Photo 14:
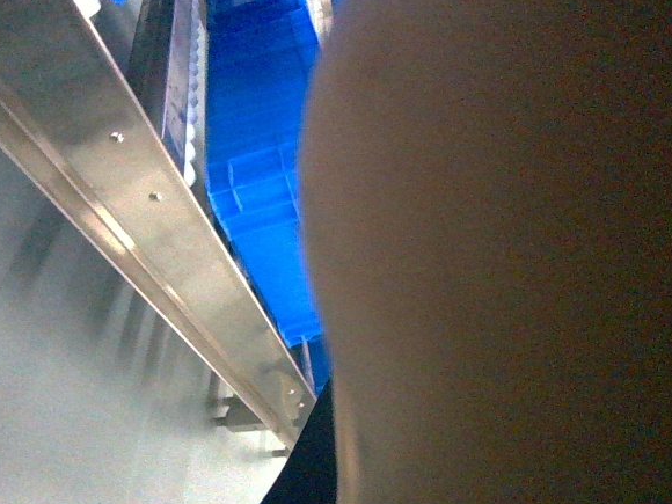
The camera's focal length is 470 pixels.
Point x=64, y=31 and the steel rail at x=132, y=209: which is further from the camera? The steel rail at x=132, y=209
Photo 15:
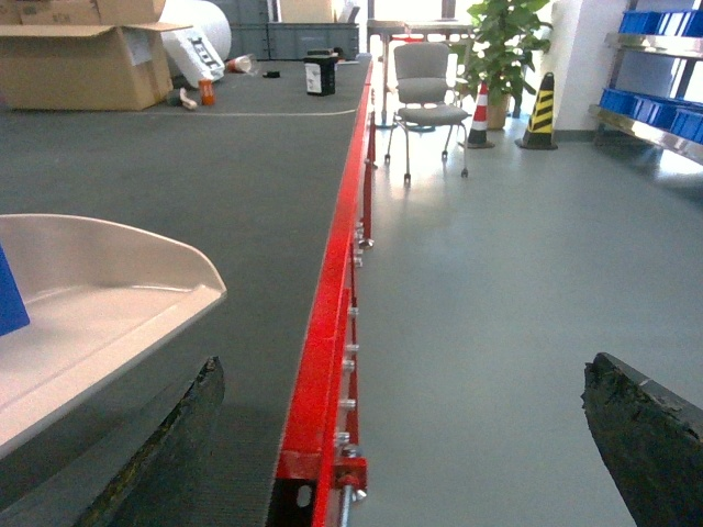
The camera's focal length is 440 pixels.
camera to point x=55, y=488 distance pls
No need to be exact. 64 millimeters
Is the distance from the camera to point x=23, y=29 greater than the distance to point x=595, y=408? Yep
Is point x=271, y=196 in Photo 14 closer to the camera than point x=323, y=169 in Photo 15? Yep
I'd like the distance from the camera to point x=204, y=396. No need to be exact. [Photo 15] 89 millimeters
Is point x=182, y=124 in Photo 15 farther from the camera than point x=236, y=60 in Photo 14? Yep
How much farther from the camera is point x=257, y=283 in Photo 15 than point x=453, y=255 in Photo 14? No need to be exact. 486 millimeters
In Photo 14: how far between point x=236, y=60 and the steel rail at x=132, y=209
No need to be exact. 387 millimeters
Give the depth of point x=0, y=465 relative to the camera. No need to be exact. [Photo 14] 588 millimeters
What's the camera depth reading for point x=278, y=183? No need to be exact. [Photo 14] 484 millimeters
